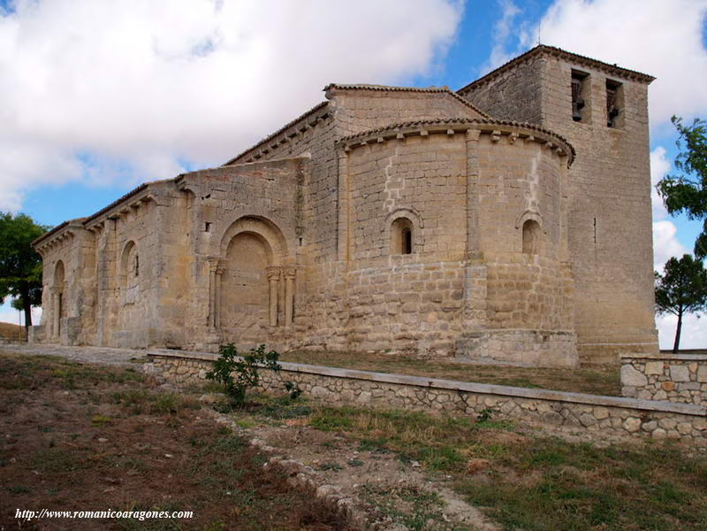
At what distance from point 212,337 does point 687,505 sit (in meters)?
13.0

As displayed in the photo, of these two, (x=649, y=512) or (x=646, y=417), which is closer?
(x=649, y=512)

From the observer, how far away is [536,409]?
8781mm

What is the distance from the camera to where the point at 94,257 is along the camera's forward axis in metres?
22.7

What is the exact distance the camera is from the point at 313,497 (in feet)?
19.4

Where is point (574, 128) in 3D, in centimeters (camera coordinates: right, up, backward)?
(805, 496, -2306)

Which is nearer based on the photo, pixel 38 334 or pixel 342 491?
pixel 342 491

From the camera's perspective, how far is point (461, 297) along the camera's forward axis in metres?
15.4

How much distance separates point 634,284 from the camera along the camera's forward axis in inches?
929

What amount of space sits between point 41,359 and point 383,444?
9.53 metres

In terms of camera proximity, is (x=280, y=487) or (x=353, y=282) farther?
(x=353, y=282)

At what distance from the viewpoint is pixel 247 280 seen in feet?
60.9

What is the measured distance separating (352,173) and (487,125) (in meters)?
3.89

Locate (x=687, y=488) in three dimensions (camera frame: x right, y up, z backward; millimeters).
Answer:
(3354, -2229, -6363)

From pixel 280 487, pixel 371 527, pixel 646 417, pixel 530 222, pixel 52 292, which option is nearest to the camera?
pixel 371 527

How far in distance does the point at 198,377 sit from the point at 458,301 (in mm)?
6338

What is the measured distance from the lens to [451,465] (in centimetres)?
704

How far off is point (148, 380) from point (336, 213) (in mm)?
7148

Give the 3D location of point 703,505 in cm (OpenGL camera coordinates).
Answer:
(325, -223, -590)

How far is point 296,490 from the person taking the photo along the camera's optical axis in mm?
6184

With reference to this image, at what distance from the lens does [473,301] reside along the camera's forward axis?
15.2 metres

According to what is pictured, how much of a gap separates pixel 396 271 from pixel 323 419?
7.36 metres

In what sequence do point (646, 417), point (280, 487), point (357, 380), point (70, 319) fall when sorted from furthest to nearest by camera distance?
1. point (70, 319)
2. point (357, 380)
3. point (646, 417)
4. point (280, 487)
